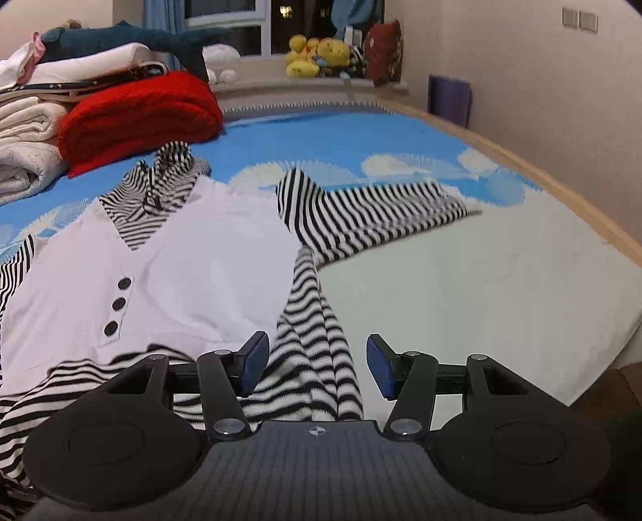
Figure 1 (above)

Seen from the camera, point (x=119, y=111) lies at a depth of 66 cm.
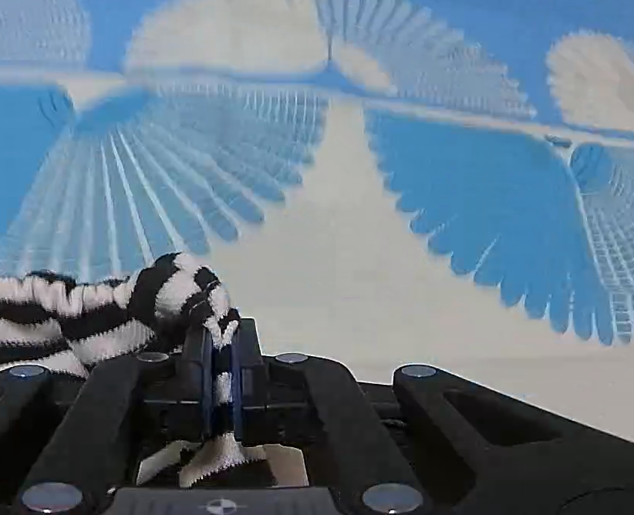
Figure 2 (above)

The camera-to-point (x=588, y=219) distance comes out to 31 cm.
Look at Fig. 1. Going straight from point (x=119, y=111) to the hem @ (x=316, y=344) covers 89 cm.
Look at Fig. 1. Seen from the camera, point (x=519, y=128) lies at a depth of 95 cm.
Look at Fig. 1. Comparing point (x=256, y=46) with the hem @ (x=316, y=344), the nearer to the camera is the hem @ (x=316, y=344).
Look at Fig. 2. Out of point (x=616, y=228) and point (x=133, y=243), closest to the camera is point (x=133, y=243).
